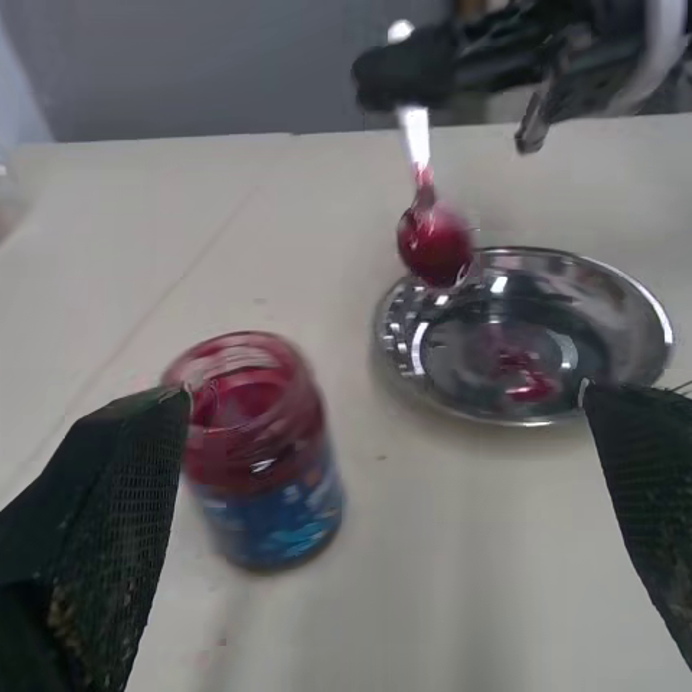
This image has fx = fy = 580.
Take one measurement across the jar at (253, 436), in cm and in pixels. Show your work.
Physical span ~ 9.0 cm
Edges: (228, 335), (287, 567)
Span in pixels = sqrt((287 - 228)**2 + (567 - 335)**2) = 239 px
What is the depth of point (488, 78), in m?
0.232
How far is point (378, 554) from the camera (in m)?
0.222
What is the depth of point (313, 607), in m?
0.209
